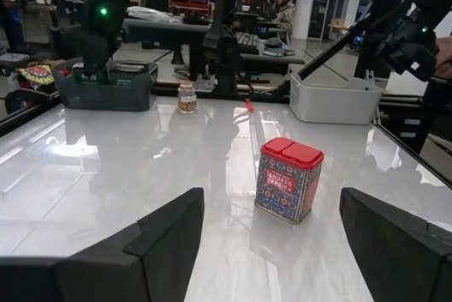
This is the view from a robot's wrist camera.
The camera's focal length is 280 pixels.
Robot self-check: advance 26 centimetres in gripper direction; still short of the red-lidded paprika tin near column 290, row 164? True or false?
false
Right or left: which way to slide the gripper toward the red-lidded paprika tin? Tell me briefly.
Hmm, right.
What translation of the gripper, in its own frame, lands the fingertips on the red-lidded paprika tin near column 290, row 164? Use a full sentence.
You'd move 3.6 centimetres to the right, 6.2 centimetres down and 18.2 centimetres forward.
